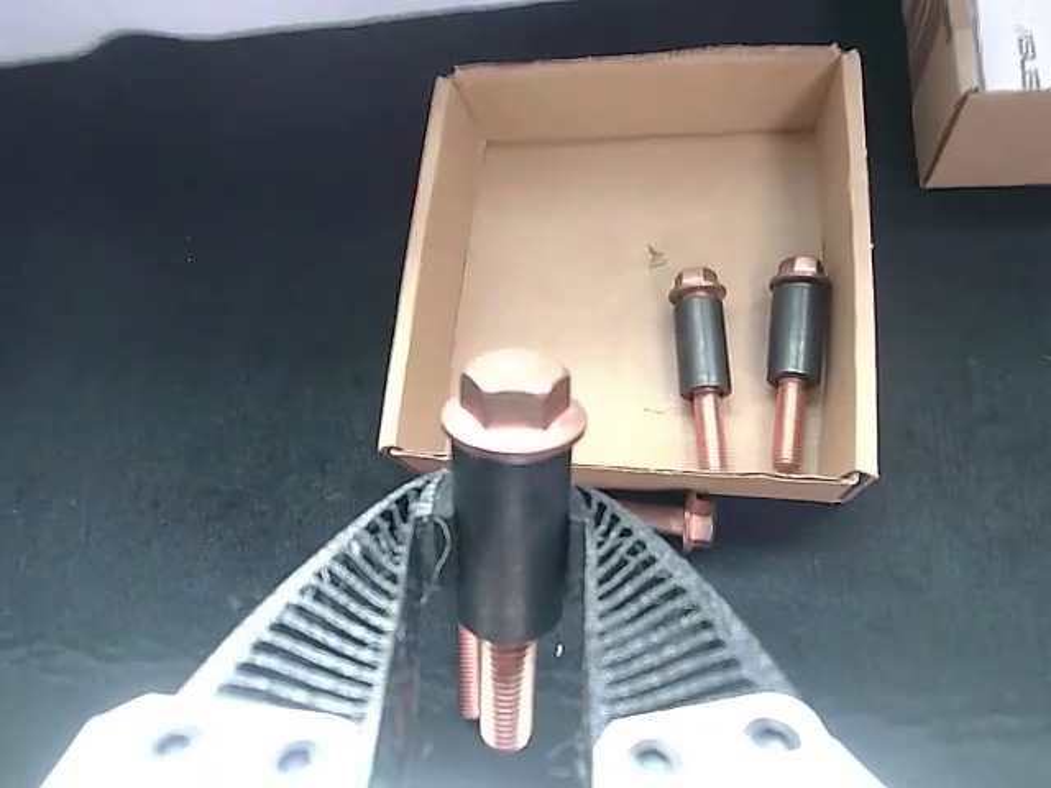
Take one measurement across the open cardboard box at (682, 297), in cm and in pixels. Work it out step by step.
Physical size ≈ 15.7 cm
Edges: (399, 297), (874, 297)
Size in pixels = 874 − 399 = 475 px
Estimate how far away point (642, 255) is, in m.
0.286
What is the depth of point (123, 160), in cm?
36.6
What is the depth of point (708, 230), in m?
0.283
